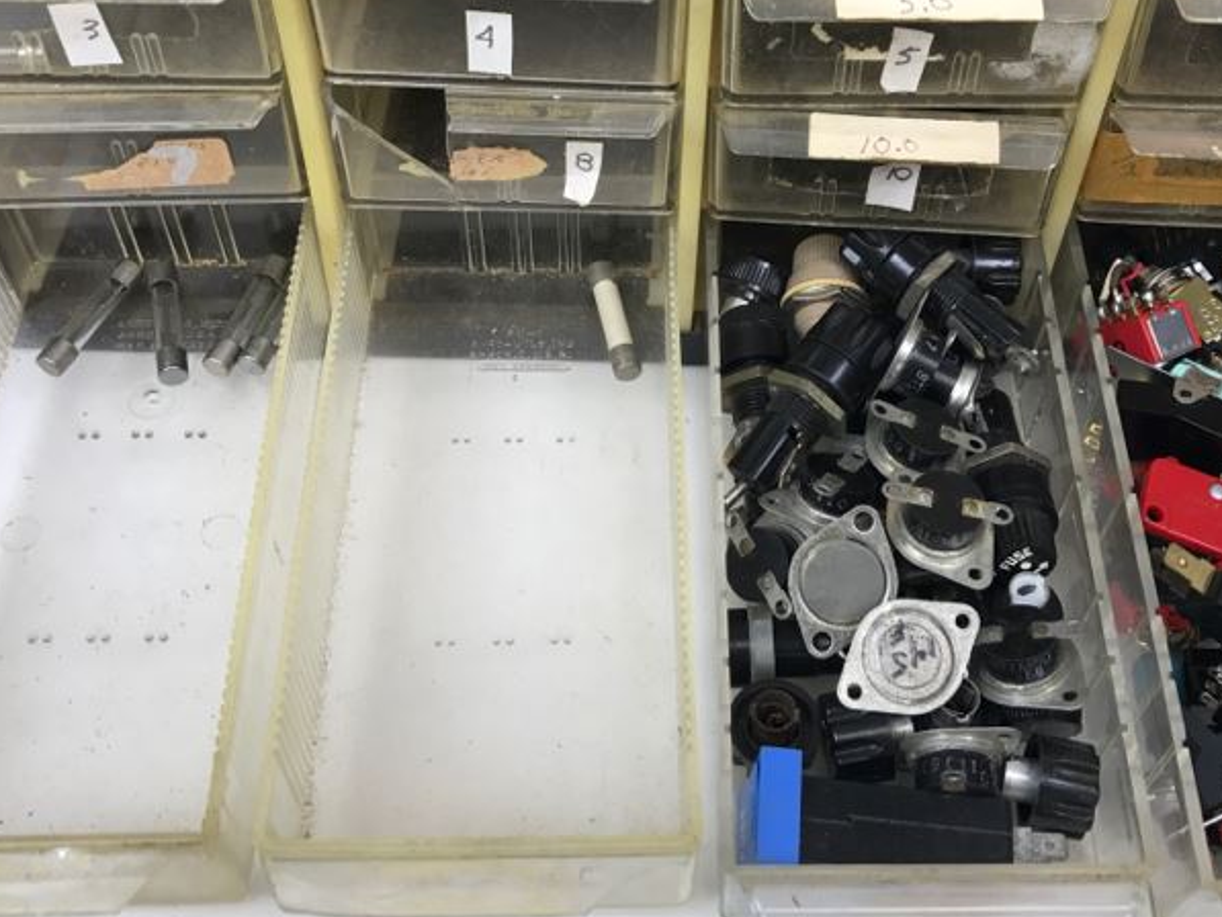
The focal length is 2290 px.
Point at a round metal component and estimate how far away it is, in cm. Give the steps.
Location: (907, 658)
Edge pixels: (842, 699), (975, 615)
Span in pixels = √((975 − 842)² + (699 − 615)²) = 157 px
Physical span ≈ 3.8 cm
Depth = focal length × physical span ÷ span in pixels = 2290 × 3.8 ÷ 157 = 55.4 cm
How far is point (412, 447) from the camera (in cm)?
60.6
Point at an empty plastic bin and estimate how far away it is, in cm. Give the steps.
Location: (488, 584)
Edge pixels: (469, 909), (512, 209)
Span in pixels = √((512 − 469)² + (909 − 209)²) = 701 px
Physical span ≈ 17.7 cm
Depth = focal length × physical span ÷ span in pixels = 2290 × 17.7 ÷ 701 = 57.8 cm
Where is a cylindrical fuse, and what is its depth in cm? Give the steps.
Location: (613, 320)
Edge pixels: (594, 260), (631, 379)
Span in pixels = √((631 − 594)² + (379 − 260)²) = 125 px
Physical span ≈ 3.4 cm
Depth = focal length × physical span ÷ span in pixels = 2290 × 3.4 ÷ 125 = 62.3 cm
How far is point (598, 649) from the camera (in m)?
0.57
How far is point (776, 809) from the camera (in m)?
0.52
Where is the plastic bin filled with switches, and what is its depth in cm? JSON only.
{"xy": [909, 592], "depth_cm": 57.0}
